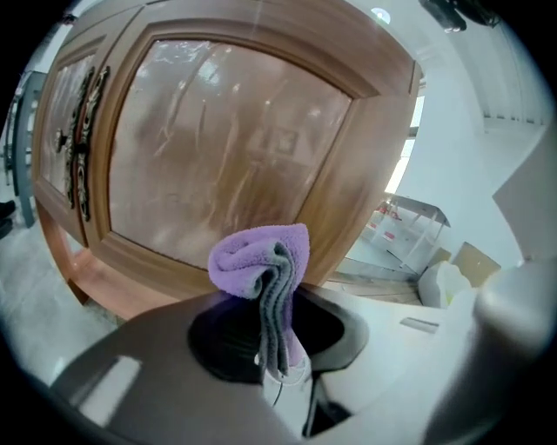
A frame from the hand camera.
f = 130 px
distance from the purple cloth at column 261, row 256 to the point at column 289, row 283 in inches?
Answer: 1.1 inches
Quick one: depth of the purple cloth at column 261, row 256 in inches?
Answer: 3.1 inches
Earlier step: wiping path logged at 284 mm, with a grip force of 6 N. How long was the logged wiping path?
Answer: 284 mm.
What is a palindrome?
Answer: A palindrome is a word or phrase that reads the same forwards and backwards.
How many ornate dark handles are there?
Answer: Two.
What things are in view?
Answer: A wooden cabinet, a folded cloth, a gripper, and boxes in the background.
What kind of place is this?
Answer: It looks like an indoor room or workspace with pale walls and a large piece of wooden furniture.
